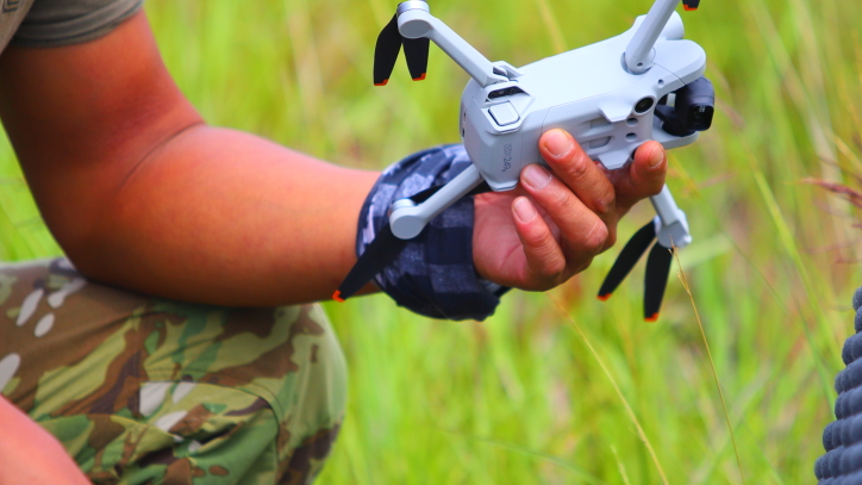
Can you estimate how wide the black and white checkered wristband actually is? Measure in metres. 0.075
Could you tell me how long the black and white checkered wristband is in the real world? Measure in metres. 0.106
